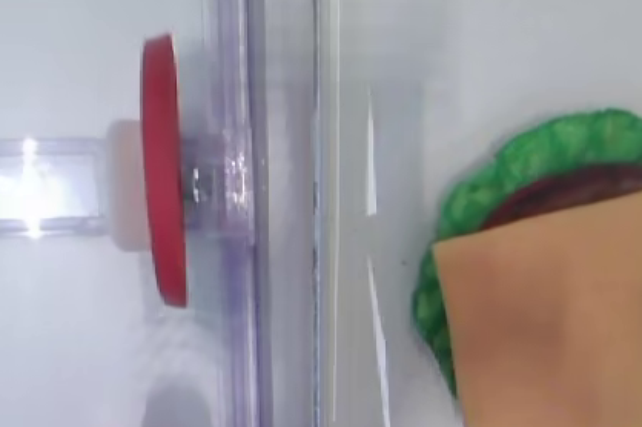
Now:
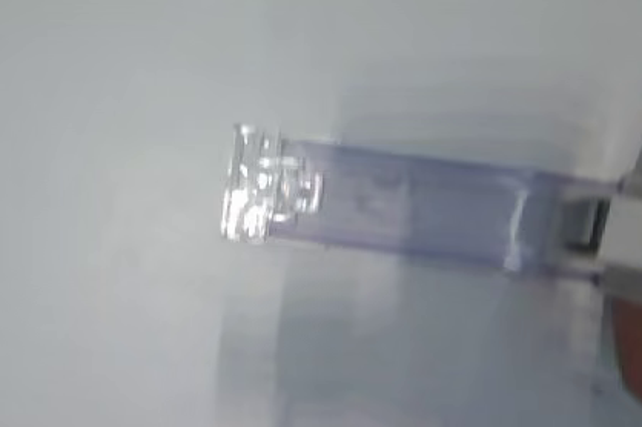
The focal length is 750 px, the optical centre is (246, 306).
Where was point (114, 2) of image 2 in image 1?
out of view
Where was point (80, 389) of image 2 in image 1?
out of view
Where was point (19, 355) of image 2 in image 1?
out of view
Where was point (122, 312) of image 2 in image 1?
out of view
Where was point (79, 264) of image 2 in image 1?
out of view
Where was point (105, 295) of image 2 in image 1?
out of view
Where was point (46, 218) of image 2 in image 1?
out of view
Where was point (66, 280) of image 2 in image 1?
out of view
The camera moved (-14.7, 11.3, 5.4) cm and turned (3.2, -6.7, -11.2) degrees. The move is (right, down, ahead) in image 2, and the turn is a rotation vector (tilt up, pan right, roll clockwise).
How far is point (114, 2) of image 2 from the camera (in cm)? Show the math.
Match in image 1: out of view, so can't triangulate
Depth ≈ 25.2 cm
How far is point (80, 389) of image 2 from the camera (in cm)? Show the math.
Match in image 1: out of view, so can't triangulate
Depth ≈ 27.4 cm
